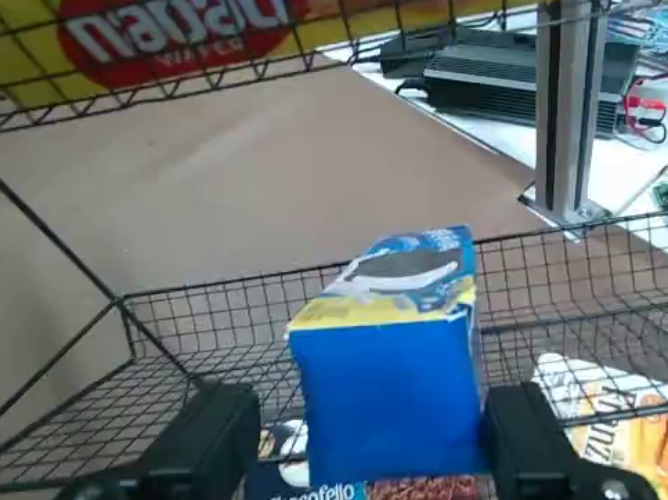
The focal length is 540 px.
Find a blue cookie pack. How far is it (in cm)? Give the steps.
Position in the image: (379, 344)
Opposite edges: (298, 362), (470, 349)
Apparent size = √((470 − 298)² + (362 − 349)²) = 172 px
True size ≈ 5.2 cm
Distance = focal length × true size ÷ apparent size = 540 × 5.2 ÷ 172 = 16.3 cm
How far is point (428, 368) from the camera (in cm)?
15.8
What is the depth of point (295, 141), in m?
0.719
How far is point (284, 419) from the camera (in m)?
0.394
